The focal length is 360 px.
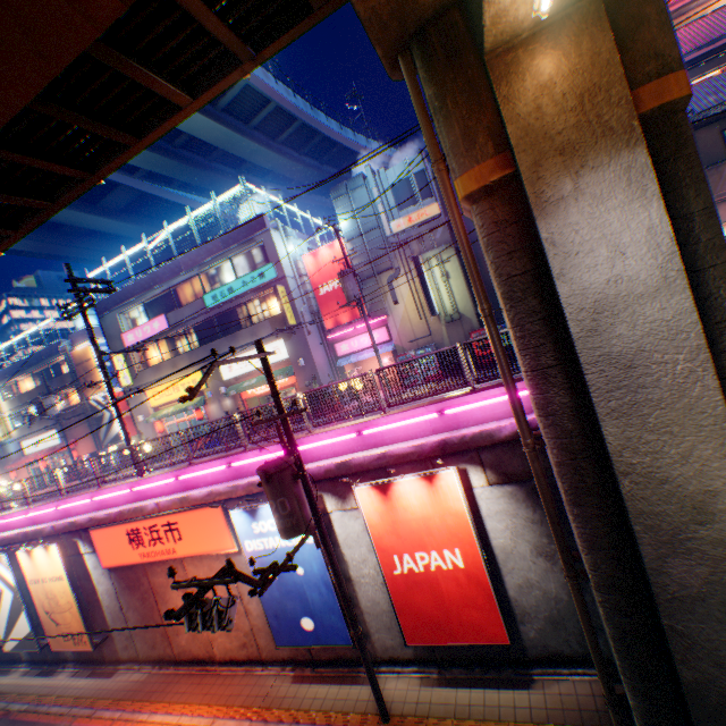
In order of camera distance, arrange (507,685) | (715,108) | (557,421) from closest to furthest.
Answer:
1. (557,421)
2. (507,685)
3. (715,108)

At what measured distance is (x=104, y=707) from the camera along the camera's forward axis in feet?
41.6

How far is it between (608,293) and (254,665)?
14.9 m

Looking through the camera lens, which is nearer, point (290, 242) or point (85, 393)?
point (290, 242)

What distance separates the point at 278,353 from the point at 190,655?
14977 mm

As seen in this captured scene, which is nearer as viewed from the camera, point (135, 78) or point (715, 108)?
point (135, 78)

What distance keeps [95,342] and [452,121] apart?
15362 mm

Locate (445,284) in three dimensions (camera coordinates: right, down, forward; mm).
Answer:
(4701, -4507, 20750)

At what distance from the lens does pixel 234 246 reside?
2295 centimetres

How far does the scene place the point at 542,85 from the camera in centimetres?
516

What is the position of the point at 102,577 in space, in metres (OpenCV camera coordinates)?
(-10.28, 8.48, 14.33)

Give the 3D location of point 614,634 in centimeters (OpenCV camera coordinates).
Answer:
(433, 468, 625)

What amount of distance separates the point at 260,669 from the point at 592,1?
700 inches

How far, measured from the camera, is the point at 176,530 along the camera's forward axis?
12398mm

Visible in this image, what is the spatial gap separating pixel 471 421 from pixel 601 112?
21.1 feet

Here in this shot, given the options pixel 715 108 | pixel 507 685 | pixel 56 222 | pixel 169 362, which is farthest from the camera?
pixel 56 222

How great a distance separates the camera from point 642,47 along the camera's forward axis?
5000mm

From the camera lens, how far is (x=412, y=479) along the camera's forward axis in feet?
28.8

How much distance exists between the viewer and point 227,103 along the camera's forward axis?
91.8 feet

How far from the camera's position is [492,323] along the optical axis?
255 inches

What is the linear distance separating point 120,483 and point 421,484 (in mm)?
11926

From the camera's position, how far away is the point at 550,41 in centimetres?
506

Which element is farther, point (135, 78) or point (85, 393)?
point (85, 393)
